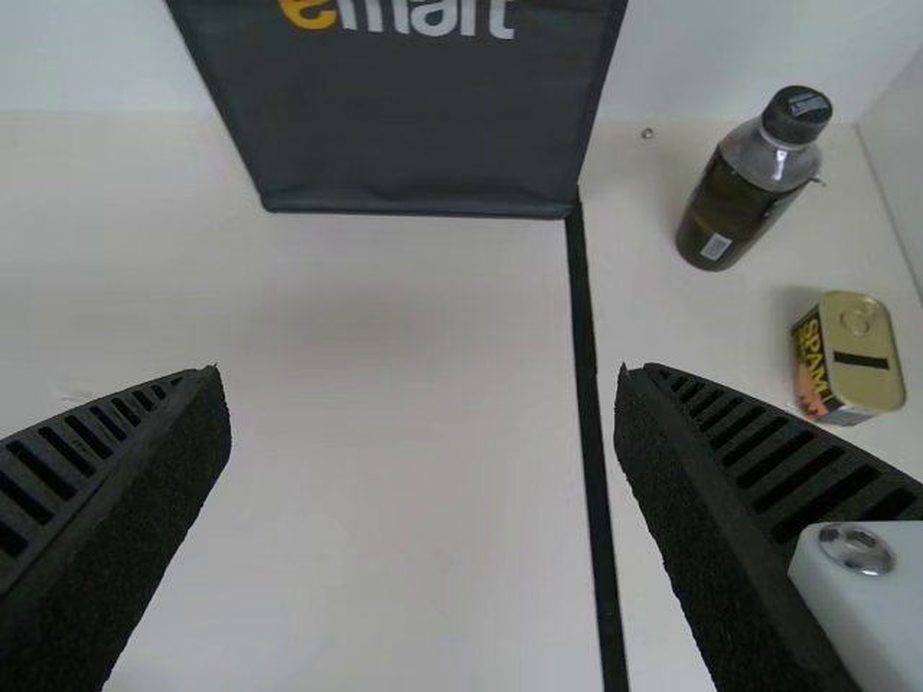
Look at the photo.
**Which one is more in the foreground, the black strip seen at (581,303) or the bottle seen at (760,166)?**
the bottle

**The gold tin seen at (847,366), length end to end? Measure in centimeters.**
Probably 10.5 cm.

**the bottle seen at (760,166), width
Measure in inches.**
It's about 2.7 in across.

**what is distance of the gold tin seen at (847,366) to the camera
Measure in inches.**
Around 16.7 in.

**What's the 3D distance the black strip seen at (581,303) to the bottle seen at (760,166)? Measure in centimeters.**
About 17.2 cm apart.

